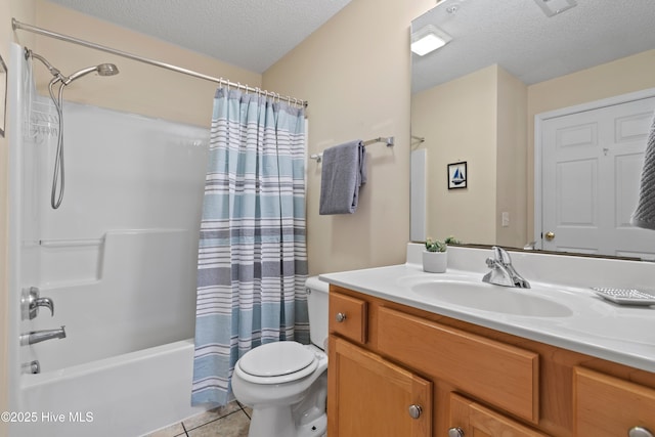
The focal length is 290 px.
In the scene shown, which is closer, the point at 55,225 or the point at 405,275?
the point at 405,275

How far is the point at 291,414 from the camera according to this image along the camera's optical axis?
4.36 ft

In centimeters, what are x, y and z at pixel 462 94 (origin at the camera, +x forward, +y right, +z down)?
(126, 58, -53)

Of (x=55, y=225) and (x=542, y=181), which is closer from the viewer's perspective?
(x=542, y=181)

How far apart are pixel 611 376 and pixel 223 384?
1.67 m

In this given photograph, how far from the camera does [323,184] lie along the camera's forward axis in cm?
167

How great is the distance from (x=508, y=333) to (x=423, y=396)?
275 millimetres

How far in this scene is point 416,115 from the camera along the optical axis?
1.38m

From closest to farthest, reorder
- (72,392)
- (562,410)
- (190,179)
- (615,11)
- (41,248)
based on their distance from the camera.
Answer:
(562,410)
(615,11)
(72,392)
(41,248)
(190,179)

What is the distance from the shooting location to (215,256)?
1.63 m

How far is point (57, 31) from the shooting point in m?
1.77

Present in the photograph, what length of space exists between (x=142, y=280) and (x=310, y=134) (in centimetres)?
147

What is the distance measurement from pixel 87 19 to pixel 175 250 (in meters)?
1.55

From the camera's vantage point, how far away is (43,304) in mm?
1263

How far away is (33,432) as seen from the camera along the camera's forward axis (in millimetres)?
1183

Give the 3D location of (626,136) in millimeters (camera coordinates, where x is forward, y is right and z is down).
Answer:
(862, 877, -240)

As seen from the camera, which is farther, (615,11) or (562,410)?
(615,11)

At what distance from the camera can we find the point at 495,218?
1.15 meters

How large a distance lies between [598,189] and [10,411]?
2.13 m

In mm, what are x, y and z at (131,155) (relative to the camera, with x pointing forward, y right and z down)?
(1923, -1280, -415)

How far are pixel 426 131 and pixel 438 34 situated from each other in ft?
1.40

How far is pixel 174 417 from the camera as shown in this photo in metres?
1.50

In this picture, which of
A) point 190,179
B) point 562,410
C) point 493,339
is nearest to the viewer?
point 562,410
